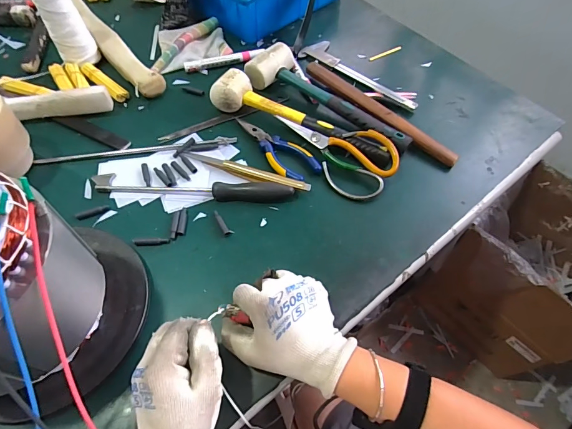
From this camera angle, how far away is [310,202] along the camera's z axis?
467 mm

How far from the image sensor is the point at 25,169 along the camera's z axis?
1.558ft

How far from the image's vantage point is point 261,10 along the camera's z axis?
2.066ft

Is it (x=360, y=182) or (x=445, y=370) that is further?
(x=445, y=370)

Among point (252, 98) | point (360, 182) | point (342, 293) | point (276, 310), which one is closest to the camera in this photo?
point (276, 310)

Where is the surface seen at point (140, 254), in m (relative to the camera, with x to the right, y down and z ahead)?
(-0.169, 0.046, 0.420)

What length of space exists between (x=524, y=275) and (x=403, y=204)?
512mm

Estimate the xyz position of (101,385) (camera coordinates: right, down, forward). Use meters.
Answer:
(-0.176, 0.163, 0.345)

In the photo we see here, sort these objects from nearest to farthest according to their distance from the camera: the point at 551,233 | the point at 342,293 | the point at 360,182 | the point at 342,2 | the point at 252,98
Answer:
1. the point at 342,293
2. the point at 360,182
3. the point at 252,98
4. the point at 342,2
5. the point at 551,233

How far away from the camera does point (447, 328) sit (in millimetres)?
1134

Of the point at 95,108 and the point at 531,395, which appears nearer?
the point at 95,108

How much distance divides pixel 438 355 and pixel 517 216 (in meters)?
0.522

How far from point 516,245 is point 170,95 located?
119.7cm

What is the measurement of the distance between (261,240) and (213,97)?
0.795 feet

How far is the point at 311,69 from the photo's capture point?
0.589m

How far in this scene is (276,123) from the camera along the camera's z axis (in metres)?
0.528

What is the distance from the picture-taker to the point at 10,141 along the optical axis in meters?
0.442

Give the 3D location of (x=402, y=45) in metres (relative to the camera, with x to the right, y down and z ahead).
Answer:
(0.224, -0.325, 0.670)

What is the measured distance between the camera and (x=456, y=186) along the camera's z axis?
0.492 metres

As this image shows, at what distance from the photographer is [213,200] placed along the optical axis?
18.44 inches

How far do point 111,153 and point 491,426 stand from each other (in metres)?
0.543

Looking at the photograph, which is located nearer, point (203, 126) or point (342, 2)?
point (203, 126)

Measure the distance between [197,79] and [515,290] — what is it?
2.728 feet
